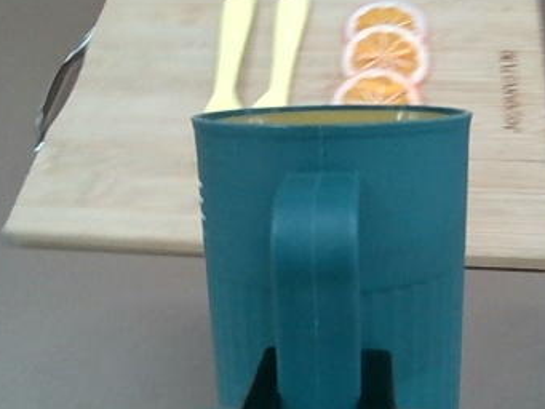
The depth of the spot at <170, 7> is 48 centimetres.
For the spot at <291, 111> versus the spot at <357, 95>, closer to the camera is the spot at <291, 111>.
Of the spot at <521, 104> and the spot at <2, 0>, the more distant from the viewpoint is the spot at <2, 0>.
